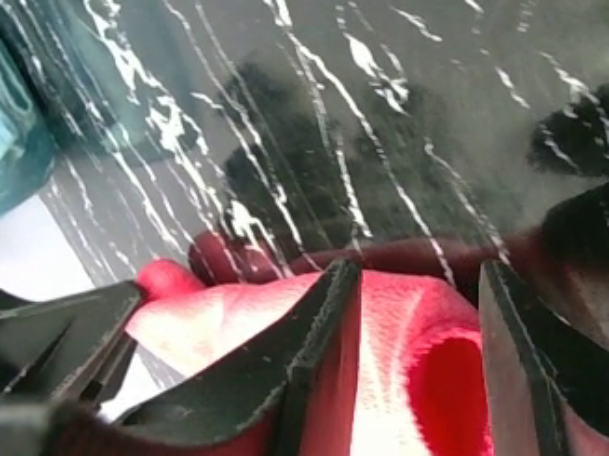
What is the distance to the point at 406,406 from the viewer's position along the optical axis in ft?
0.545

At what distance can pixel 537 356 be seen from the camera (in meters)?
0.091

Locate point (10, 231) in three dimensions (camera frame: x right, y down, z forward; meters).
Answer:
(-0.287, 0.002, 0.780)

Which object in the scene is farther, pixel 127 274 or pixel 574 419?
pixel 127 274

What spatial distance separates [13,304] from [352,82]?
0.328 m

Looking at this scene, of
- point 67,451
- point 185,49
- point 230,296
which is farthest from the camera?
point 230,296

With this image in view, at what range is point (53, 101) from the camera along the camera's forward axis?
0.467 metres

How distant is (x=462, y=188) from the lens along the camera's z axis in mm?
154

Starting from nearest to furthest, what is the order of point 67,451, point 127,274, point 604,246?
point 67,451, point 604,246, point 127,274

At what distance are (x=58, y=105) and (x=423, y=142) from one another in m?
0.350

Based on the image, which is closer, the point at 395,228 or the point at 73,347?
the point at 395,228

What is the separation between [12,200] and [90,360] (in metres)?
0.183

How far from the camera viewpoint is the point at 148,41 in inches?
10.66

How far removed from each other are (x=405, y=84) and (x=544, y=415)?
9.3 cm

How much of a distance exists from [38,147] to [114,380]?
17.1 cm

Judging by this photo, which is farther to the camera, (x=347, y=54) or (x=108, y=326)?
(x=108, y=326)

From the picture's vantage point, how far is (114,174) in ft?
1.410

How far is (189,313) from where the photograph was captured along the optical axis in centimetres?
34.7

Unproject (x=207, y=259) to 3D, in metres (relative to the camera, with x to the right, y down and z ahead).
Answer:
(-0.045, 0.015, 0.363)

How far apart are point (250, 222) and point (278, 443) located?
21.2cm

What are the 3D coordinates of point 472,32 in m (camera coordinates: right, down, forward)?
(0.030, -0.035, 0.126)

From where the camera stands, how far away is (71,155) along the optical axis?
50.9cm

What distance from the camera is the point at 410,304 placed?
17.3 centimetres
